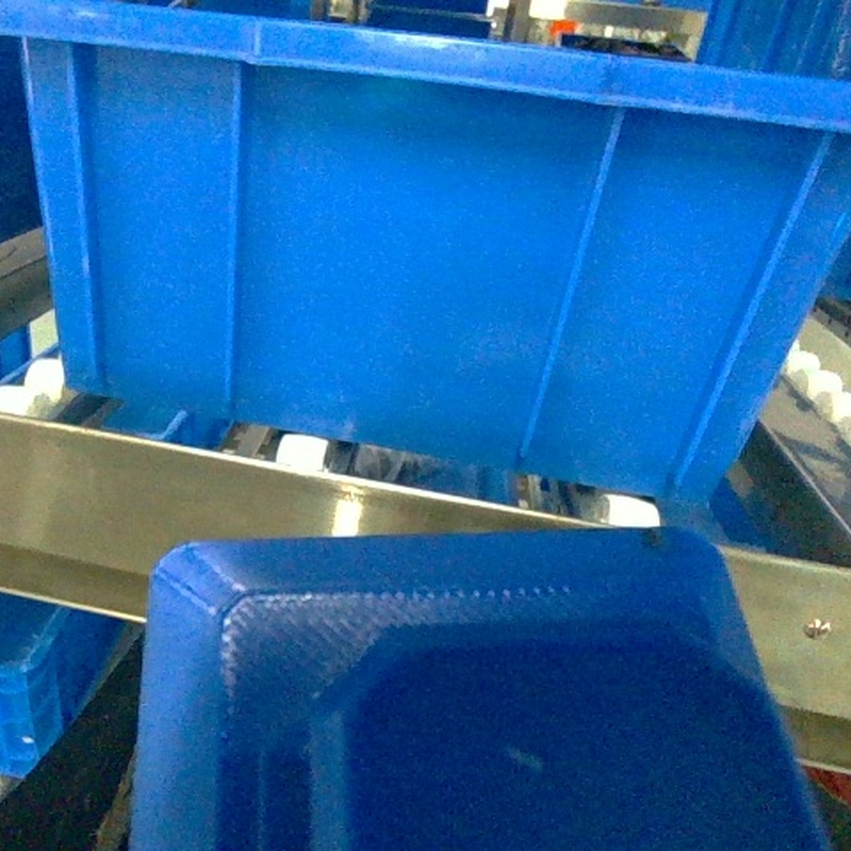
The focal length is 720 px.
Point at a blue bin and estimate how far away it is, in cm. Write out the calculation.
Pixel: (543, 261)
Opposite edges: (43, 205), (814, 297)
Apparent size = √((814 − 43)² + (297 − 205)²) = 776 px
Physical size ≈ 30.7 cm
Distance from the camera = focal length × physical size ÷ apparent size = 720 × 30.7 ÷ 776 = 28.5 cm
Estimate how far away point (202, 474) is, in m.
0.290
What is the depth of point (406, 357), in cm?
30.3
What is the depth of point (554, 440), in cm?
31.2
